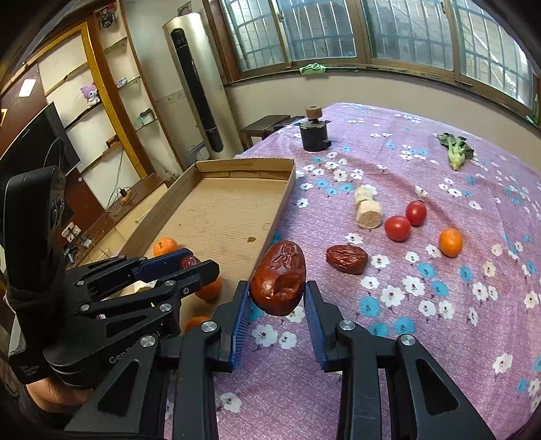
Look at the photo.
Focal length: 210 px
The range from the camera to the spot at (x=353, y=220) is 257 mm.
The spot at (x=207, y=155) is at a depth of 2122 mm.
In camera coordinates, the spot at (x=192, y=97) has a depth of 1460 mm.
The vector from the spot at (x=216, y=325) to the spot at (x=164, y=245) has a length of 202 mm.
